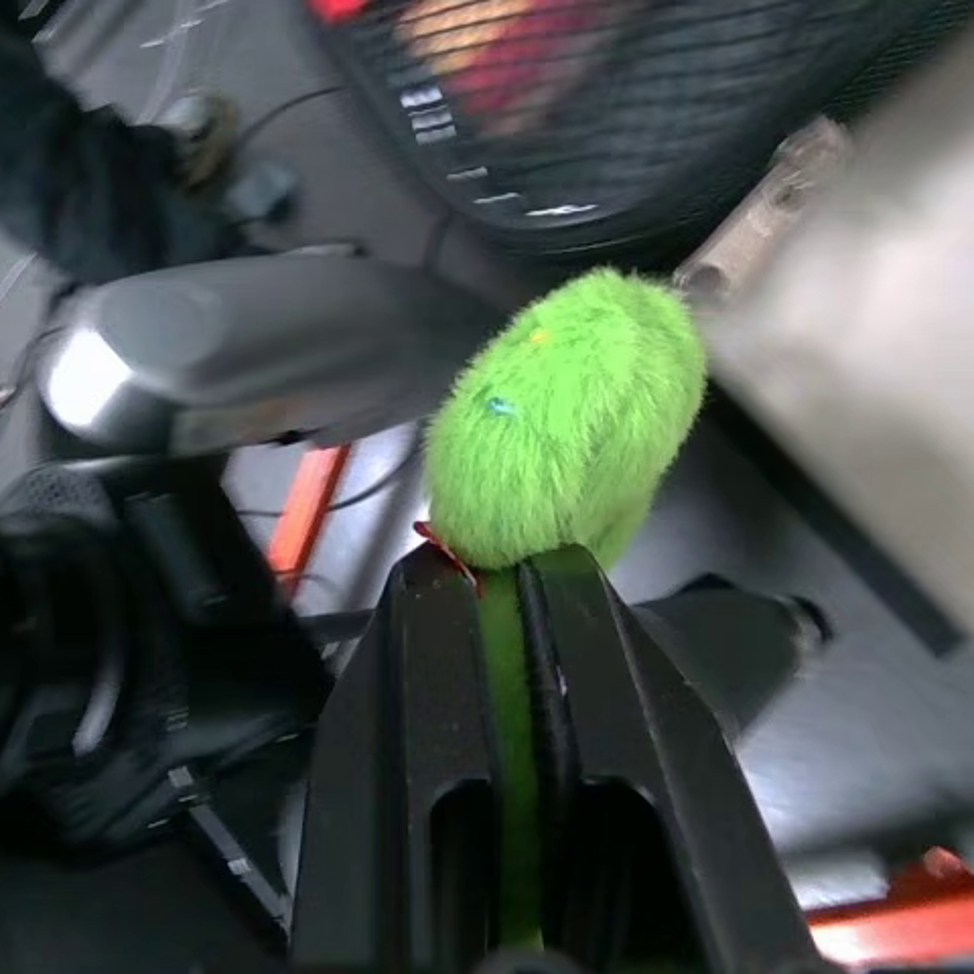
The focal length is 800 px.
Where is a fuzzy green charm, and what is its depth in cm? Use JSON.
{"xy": [559, 435], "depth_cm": 8.5}
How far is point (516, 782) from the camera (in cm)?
6.8
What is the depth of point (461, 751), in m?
0.063
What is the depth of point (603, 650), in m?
0.073
